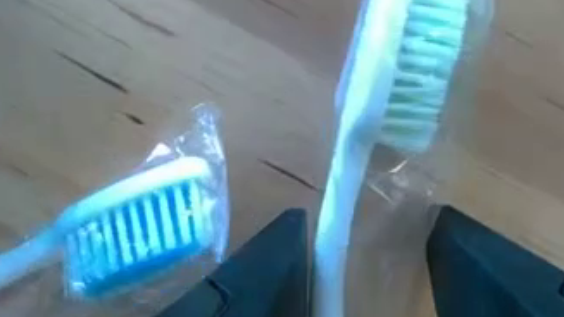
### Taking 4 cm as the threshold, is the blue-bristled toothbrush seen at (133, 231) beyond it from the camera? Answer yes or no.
Yes

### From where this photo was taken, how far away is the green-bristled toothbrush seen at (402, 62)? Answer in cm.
9.2 cm

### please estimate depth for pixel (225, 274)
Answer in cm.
7.6 cm

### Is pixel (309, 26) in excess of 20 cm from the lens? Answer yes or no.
No

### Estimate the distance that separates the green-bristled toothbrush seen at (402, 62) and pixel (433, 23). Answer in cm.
0.8 cm

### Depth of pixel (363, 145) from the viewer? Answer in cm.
9.9 cm

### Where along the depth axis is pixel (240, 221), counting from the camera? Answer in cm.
10.8 cm

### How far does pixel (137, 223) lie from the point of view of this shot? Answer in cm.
9.5 cm

